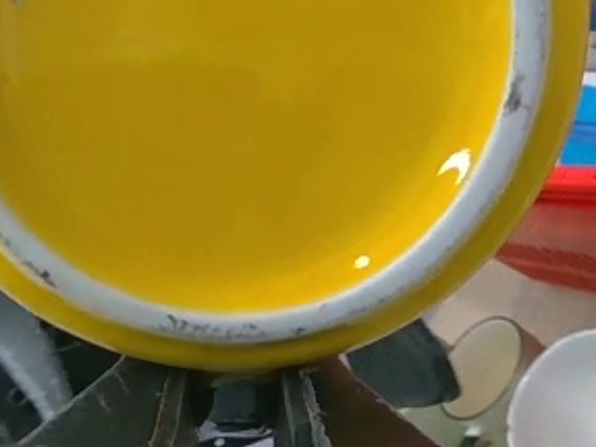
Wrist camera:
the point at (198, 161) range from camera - 9.4cm.
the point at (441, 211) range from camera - 9.6cm.
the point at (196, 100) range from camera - 9.3cm.
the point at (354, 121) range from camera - 9.5cm.
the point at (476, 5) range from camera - 9.2cm.
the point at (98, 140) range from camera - 9.3cm.
